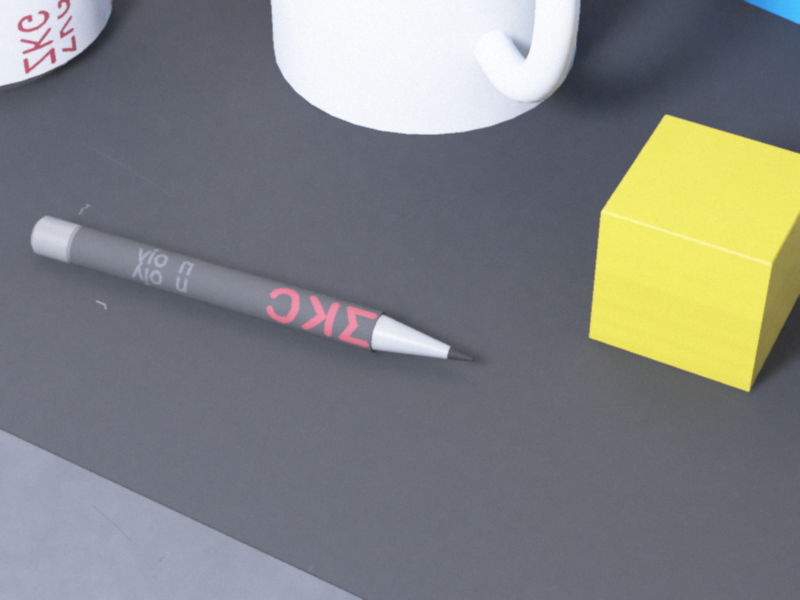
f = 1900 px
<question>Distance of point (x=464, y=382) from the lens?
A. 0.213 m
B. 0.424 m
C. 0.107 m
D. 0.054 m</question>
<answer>B</answer>
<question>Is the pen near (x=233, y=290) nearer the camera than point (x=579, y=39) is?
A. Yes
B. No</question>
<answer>A</answer>
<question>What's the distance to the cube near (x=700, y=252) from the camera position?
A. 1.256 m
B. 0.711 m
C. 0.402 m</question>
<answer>C</answer>
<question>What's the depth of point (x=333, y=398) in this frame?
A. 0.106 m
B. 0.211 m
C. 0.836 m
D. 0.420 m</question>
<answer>D</answer>
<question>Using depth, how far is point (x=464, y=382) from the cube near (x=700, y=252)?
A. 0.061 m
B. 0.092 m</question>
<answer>A</answer>
